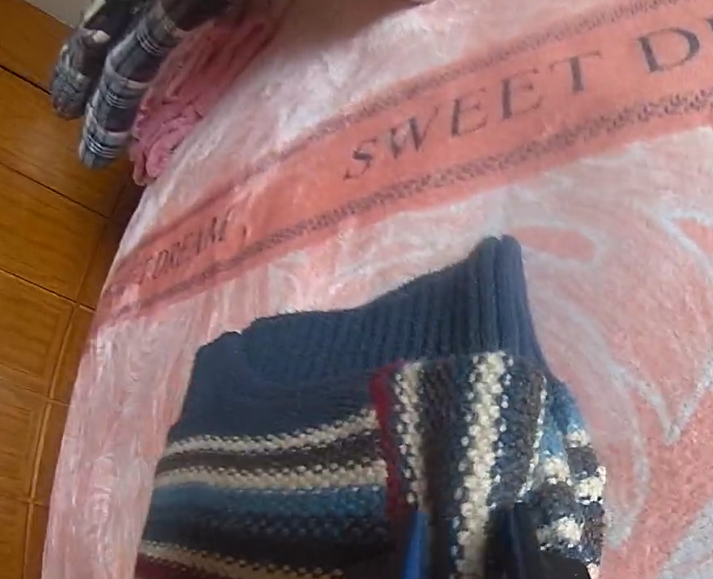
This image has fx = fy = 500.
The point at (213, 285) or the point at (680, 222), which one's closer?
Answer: The point at (680, 222)
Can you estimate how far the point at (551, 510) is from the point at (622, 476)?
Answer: 4.4 centimetres
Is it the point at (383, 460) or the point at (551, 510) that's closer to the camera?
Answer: The point at (551, 510)
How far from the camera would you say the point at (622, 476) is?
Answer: 14.1 centimetres
